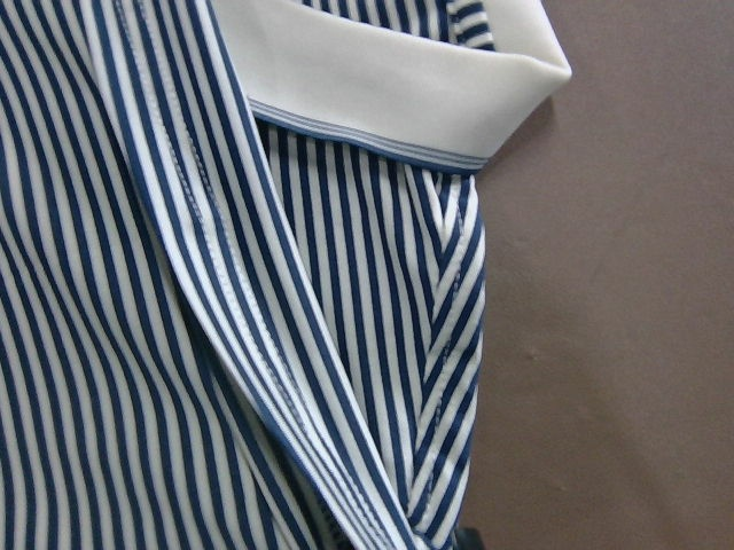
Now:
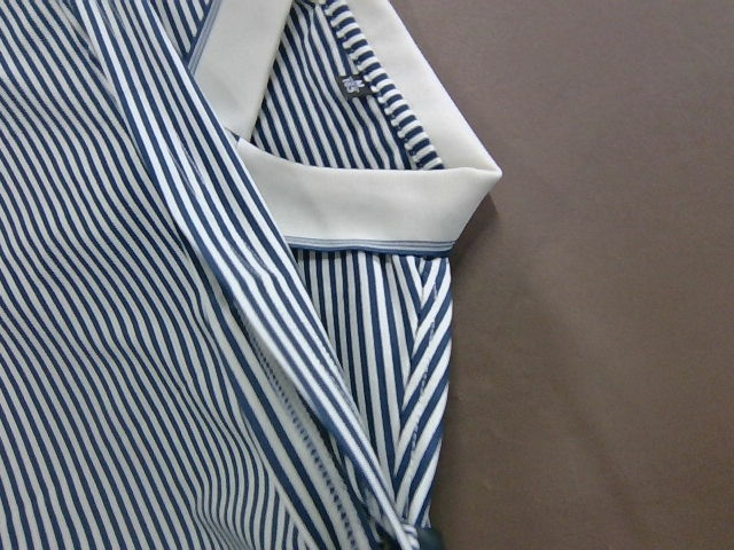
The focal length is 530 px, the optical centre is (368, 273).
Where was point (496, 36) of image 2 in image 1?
out of view
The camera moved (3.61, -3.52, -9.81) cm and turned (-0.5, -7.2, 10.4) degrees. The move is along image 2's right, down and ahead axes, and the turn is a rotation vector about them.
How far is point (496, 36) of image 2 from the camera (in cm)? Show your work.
In image 1: out of view, so can't triangulate
Estimated depth ≈ 25.4 cm
